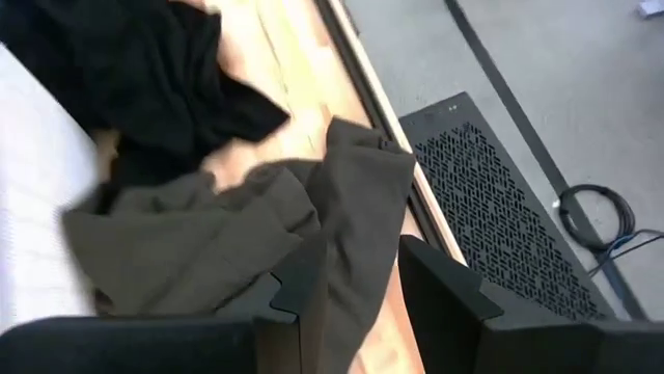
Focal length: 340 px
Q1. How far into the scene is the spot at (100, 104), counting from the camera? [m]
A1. 0.393m.

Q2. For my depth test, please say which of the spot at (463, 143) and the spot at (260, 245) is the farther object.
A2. The spot at (463, 143).

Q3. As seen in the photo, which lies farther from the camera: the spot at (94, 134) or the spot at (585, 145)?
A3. The spot at (585, 145).

